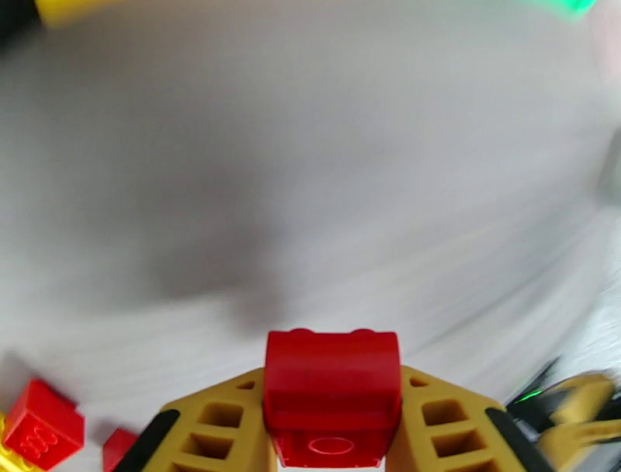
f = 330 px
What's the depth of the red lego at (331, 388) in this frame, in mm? 64 mm.
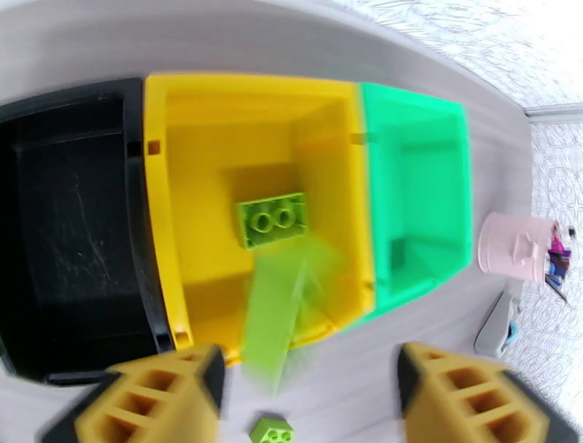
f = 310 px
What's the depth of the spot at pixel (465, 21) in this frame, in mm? 253 mm.
